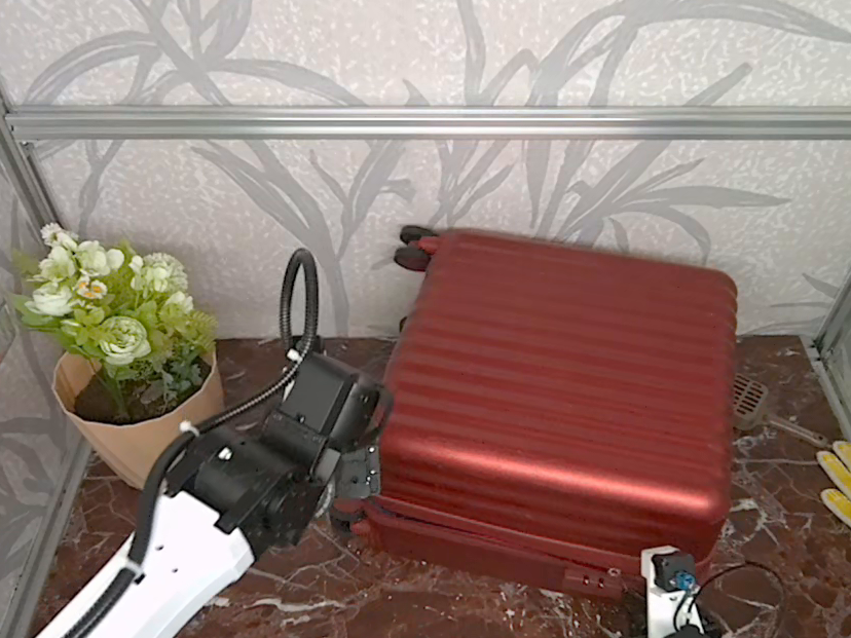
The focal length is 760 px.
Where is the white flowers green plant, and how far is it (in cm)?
(150, 340), 86.9 cm
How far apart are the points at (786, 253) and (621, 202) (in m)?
0.282
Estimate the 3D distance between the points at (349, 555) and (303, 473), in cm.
49.3
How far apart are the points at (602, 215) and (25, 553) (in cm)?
94.1
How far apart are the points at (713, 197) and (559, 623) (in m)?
0.636
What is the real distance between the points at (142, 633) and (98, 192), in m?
0.806
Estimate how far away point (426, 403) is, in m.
0.829
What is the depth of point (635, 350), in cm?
89.8
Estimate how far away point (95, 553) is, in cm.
99.3
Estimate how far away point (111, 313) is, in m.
0.864
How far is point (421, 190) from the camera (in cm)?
106.5
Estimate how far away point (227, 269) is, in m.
1.171
